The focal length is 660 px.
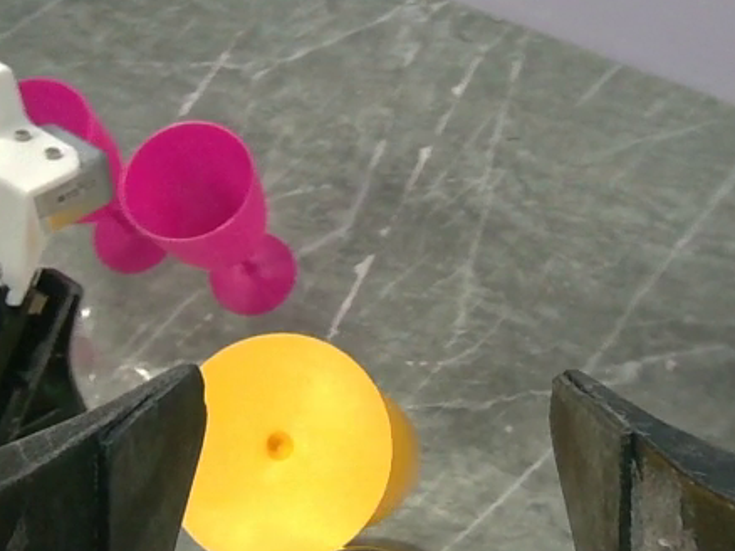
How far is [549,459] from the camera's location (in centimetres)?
49.6

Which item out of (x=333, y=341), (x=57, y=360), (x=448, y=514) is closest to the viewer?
(x=57, y=360)

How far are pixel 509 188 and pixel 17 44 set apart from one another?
0.502 meters

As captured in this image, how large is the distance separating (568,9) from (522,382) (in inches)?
13.23

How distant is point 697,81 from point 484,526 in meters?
0.432

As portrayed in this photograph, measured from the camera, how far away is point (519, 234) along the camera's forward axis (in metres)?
0.560

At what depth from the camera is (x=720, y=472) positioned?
0.265 ft

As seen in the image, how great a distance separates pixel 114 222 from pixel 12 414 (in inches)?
12.30

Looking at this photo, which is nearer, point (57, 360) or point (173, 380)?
point (173, 380)

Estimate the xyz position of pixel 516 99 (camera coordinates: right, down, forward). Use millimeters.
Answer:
(137, -161, 605)

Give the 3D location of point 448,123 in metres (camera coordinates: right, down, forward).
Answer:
(0.074, -0.138, 0.603)

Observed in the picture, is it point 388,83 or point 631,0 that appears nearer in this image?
point 631,0

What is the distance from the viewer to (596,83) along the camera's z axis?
60.4 centimetres

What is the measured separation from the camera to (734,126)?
578 mm

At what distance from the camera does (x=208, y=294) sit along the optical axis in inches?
22.27

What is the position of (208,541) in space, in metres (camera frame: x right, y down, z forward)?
(-0.049, 0.083, 0.205)

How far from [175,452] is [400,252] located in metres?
0.439

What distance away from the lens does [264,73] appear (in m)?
0.637

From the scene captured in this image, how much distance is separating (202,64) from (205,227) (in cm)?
22.7

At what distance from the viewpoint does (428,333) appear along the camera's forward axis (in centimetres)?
53.8

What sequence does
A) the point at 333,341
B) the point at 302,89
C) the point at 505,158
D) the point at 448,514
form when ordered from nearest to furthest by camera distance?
the point at 448,514 < the point at 333,341 < the point at 505,158 < the point at 302,89

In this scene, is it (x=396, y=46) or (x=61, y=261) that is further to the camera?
(x=396, y=46)

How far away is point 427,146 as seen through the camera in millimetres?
596
